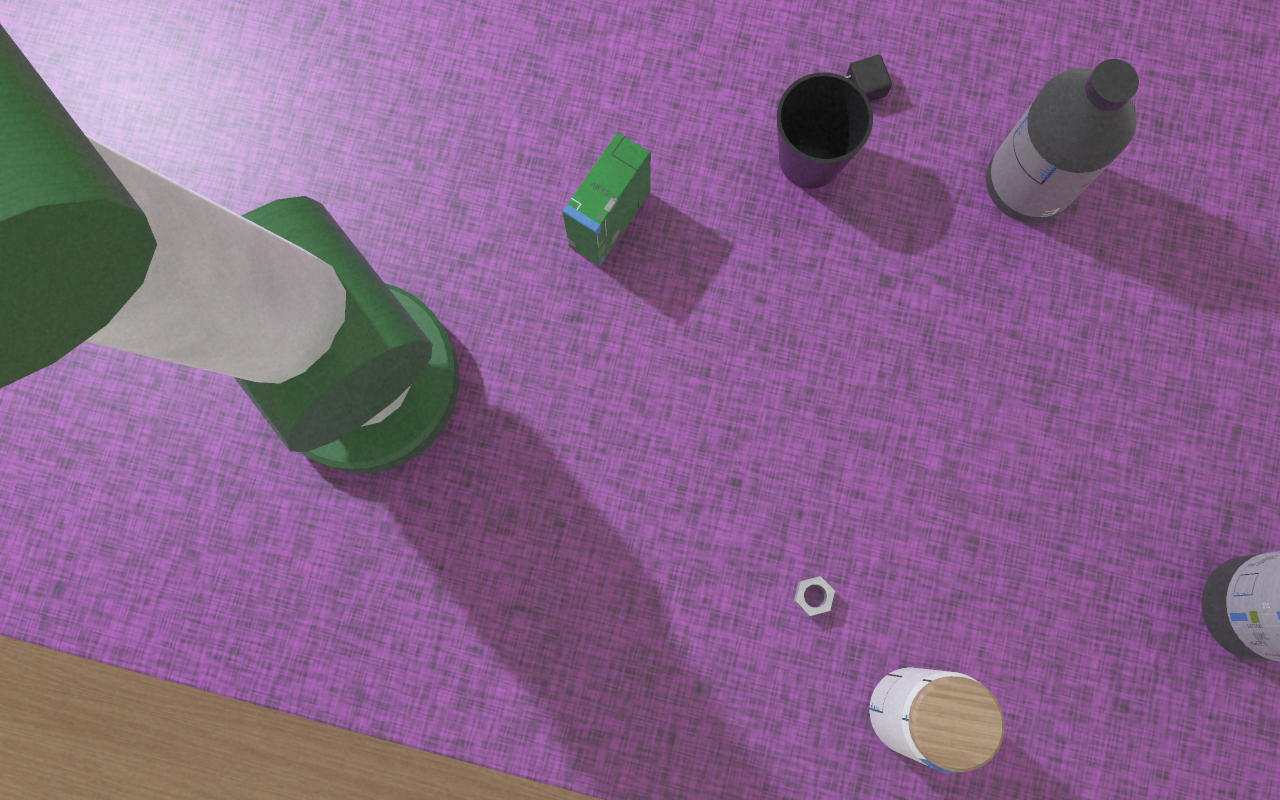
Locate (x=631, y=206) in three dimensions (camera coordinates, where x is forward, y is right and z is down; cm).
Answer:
(94.1, -0.6, -14.6)

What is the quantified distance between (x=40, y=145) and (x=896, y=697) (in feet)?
2.012

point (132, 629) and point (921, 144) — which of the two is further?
point (921, 144)

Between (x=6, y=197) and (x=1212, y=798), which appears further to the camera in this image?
(x=1212, y=798)

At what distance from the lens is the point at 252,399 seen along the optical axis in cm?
75.8

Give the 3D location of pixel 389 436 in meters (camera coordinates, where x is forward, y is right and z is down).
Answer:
(0.903, -0.182, 0.026)

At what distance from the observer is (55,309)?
1.464 feet

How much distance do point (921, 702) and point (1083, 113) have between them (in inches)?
15.66

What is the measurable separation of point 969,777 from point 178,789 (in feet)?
4.165

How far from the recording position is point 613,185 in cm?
88.8

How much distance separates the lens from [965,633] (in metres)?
0.910

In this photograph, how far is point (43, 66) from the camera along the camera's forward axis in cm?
99.5

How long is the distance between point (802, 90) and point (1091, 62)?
0.256m

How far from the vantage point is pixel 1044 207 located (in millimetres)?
934

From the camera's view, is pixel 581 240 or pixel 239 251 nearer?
pixel 239 251

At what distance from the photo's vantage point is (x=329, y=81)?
3.256 feet

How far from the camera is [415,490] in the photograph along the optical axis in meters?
0.931

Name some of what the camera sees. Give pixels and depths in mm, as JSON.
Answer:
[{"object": "box", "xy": [608, 198], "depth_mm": 887}, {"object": "charger", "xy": [871, 77], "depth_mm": 967}]
